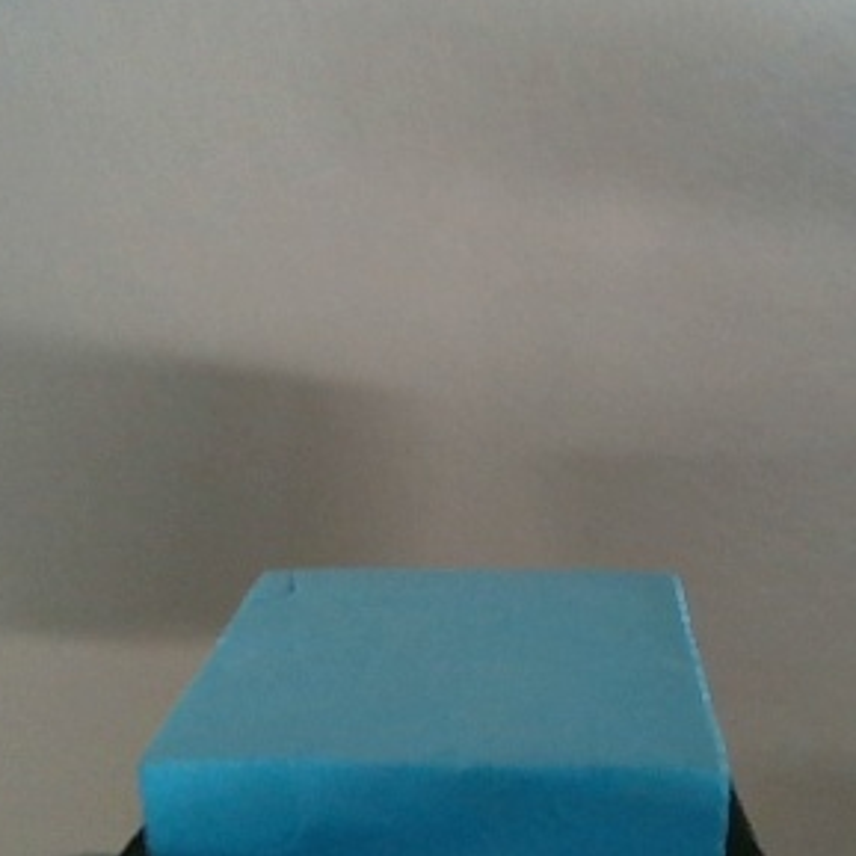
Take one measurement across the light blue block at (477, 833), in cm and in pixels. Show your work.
Physical size ≈ 5.9 cm
Opposite edges: (149, 836), (724, 831)
Apparent size = √((724 - 149)² + (836 - 831)²) = 575 px
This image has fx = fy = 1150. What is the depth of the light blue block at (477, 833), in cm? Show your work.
Distance from the camera = focal length · physical size / apparent size = 1150 · 5.9 / 575 = 11.8 cm
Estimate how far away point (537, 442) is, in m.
0.25
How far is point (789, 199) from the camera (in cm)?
23.7
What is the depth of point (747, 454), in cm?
25.7
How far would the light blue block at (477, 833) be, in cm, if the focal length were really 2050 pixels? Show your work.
Distance from the camera = focal length · physical size / apparent size = 2050 · 5.9 / 575 = 21.0 cm
